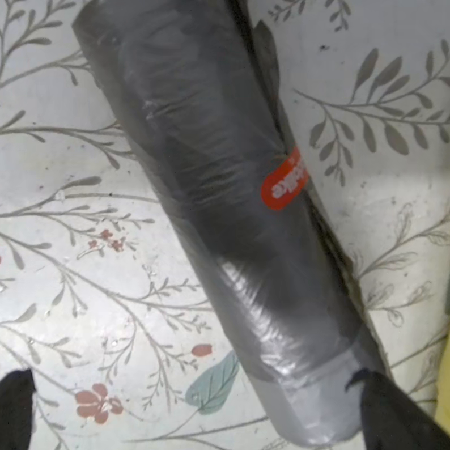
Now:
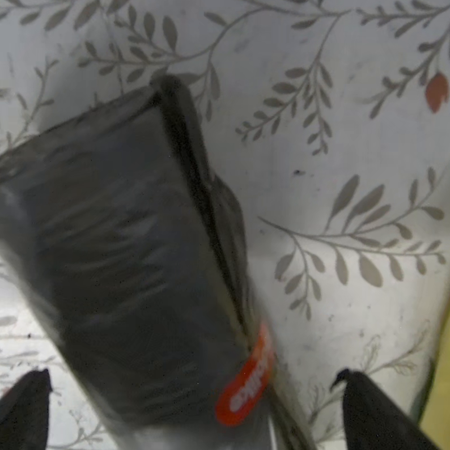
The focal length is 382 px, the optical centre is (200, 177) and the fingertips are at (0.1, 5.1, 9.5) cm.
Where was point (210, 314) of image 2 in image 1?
[249, 106]
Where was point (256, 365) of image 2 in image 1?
[292, 168]
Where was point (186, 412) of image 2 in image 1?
[237, 191]
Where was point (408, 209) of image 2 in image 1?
[427, 80]
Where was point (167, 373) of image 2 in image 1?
[221, 156]
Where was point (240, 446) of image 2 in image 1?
[283, 229]
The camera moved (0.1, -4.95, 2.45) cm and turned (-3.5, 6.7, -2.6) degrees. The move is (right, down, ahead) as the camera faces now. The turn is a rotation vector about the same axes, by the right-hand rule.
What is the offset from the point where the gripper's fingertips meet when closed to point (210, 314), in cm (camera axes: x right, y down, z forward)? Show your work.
In image 1: (249, 106)
Lens distortion: small
With the camera's turn undone = (249, 106) rotated by (3.5, -6.7, 2.6) degrees = (208, 84)
Shift in y = 84 − 314 = -230 px
Pixels from centre = 84 − 177 = -93 px
Depth = (focal length × move down − pixels from centre × move ahead) ÷ shift = (382 × (-4.95) − (-93) × 2.45) ÷ (-230) = (-1890.9 − (-227.85)) ÷ (-230) = -1663.05 ÷ (-230) = 7.2 cm
Right of the camera ≈ 0.2 cm
Down from the camera ≈ 2.4 cm
Offset = (right, down, depth) − fingertips = (0.2, 2.4, 7.2) − (0.1, 5.1, 9.5) = (0.1, -2.7, -2.3) cm
Between the fingers? no
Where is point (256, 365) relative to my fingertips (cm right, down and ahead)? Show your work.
In image 1: (292, 168)
Lens distortion: small
With the camera's turn undone = (292, 168) rotated by (3.5, -6.7, 2.6) degrees = (247, 148)
Shift in y = 148 − 365 = -217 px
Pixels from centre = 148 − 177 = -29 px
Depth = (focal length × move down − pixels from centre × move ahead) ÷ shift = (382 × (-4.95) − (-29) × 2.45) ÷ (-217) = (-1890.9 − (-71.05)) ÷ (-217) = -1819.85 ÷ (-217) = 8.4 cm
Right of the camera ≈ 1.2 cm
Down from the camera ≈ 3.9 cm
Offset = (right, down, depth) − fingertips = (1.2, 3.9, 8.4) − (0.1, 5.1, 9.5) = (1.1, -1.2, -1.1) cm
Between the fingers? maybe
